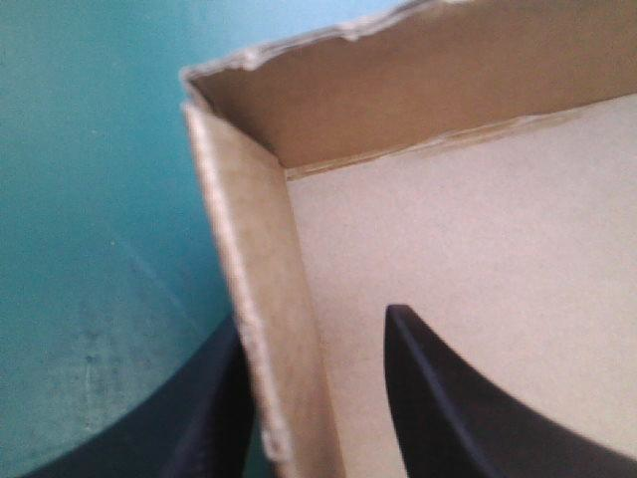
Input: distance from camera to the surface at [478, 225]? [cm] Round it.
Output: 17
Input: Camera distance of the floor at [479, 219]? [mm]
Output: 174
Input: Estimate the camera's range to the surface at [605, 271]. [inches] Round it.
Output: 7
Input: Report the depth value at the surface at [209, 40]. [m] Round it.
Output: 0.18
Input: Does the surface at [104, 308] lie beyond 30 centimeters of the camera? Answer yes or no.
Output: No
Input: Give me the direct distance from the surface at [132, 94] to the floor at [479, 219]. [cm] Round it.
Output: 13
